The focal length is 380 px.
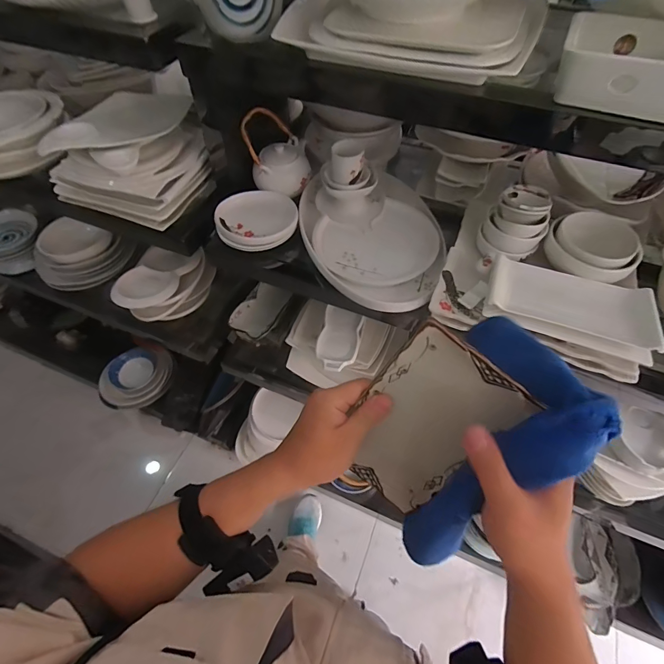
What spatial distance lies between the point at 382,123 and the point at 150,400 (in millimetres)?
1288

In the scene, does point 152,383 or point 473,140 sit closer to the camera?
point 473,140

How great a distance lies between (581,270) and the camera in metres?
0.681

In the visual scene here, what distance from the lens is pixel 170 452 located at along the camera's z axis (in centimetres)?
158.8

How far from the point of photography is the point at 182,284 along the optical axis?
1.098 m

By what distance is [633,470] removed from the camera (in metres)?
0.734

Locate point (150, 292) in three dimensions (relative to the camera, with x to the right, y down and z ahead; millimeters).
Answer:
(-509, -110, 1062)

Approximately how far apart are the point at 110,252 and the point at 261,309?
0.600 metres

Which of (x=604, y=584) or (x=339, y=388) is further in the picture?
(x=604, y=584)

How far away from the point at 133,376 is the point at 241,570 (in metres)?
1.329

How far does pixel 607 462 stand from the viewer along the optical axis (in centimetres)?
74.9

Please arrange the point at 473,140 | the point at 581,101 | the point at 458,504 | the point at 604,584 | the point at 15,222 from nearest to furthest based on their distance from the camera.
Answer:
1. the point at 458,504
2. the point at 581,101
3. the point at 473,140
4. the point at 604,584
5. the point at 15,222

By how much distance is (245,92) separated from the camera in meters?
1.585

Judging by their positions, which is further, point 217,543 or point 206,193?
point 206,193

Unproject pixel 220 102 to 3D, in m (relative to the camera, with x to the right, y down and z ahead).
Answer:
(-0.463, -0.956, 1.579)

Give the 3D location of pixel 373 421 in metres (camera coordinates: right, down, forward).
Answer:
(0.039, 0.084, 0.355)

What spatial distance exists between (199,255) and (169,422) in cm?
73.5

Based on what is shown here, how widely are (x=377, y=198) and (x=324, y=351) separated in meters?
0.381

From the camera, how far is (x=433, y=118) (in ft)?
4.430

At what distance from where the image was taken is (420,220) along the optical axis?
2.691ft

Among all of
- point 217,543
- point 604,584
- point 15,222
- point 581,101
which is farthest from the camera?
point 15,222

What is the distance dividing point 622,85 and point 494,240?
302mm

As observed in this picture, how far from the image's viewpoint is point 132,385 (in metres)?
1.478
